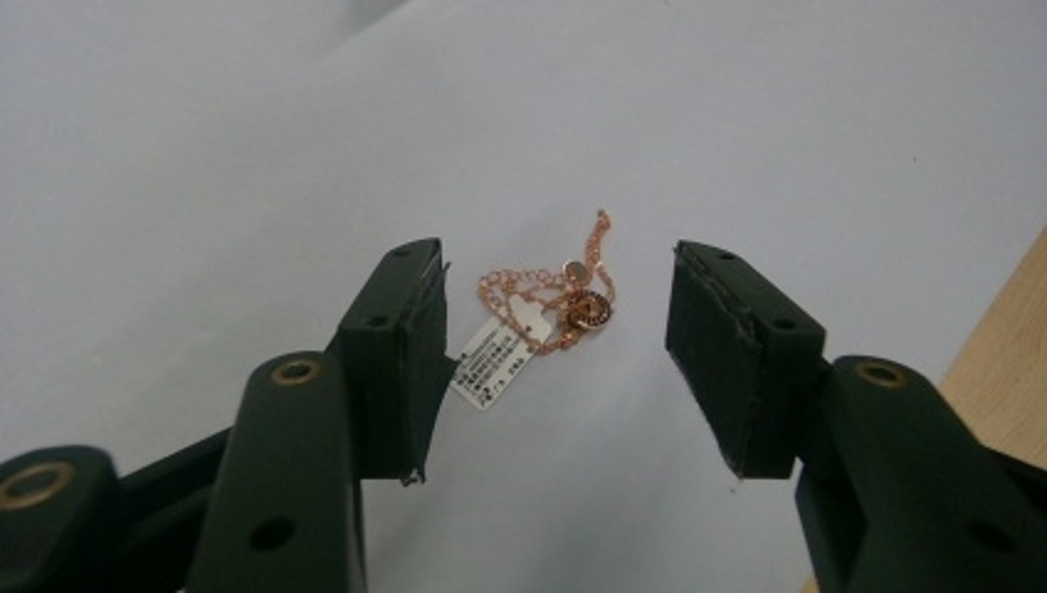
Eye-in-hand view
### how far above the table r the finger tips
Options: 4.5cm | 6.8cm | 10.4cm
4.5cm

